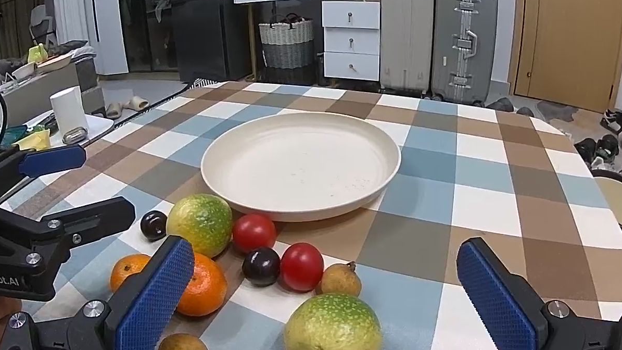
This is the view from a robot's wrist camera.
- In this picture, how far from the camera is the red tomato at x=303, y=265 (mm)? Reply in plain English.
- Somewhere near 188 millimetres.
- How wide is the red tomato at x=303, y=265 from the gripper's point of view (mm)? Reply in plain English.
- roughly 27 millimetres
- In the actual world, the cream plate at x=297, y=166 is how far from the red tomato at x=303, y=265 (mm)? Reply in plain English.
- Straight line: 157 millimetres.
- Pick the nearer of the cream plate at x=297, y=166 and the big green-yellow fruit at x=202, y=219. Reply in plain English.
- The nearer one is the big green-yellow fruit.
